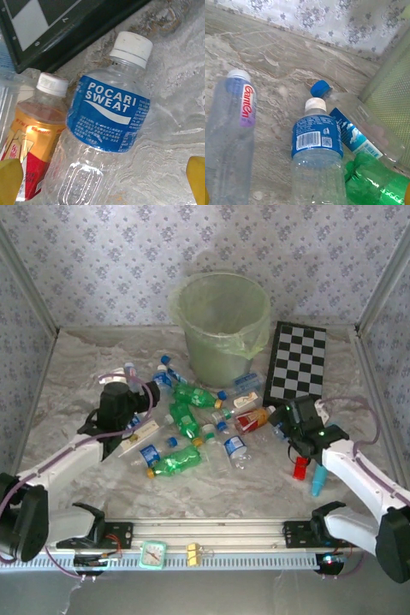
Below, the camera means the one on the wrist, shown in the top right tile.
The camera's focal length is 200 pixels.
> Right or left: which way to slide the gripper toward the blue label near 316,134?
right
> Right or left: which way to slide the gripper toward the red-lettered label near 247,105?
left
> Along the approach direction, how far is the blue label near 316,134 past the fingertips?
5.0 in
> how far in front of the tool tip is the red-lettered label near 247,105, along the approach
5.7 in
